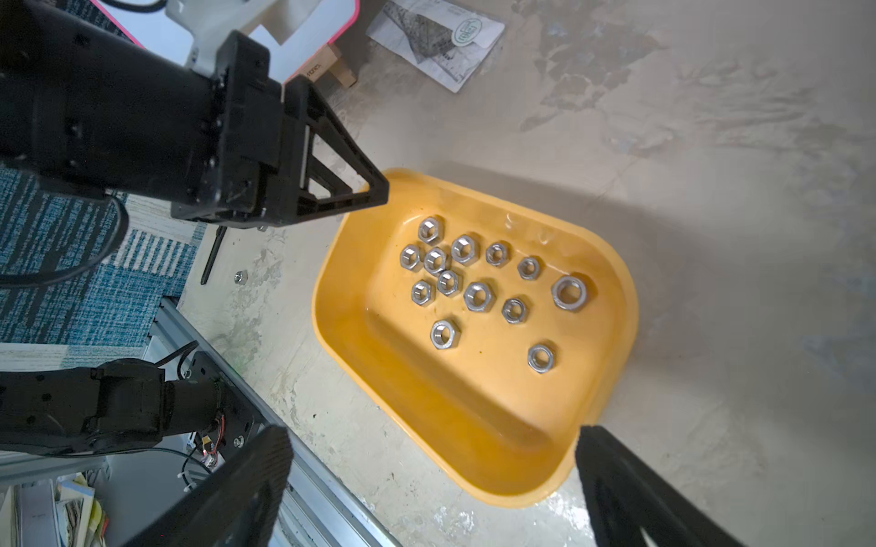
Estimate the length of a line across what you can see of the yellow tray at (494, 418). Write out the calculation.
Actual span: about 16.3 cm
Opposite edges: (415, 440), (523, 207)
Apparent span = sqrt((523 - 415)^2 + (440 - 207)^2) = 257 px
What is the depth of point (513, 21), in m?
0.324
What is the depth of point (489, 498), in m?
0.178
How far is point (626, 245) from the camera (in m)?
0.229
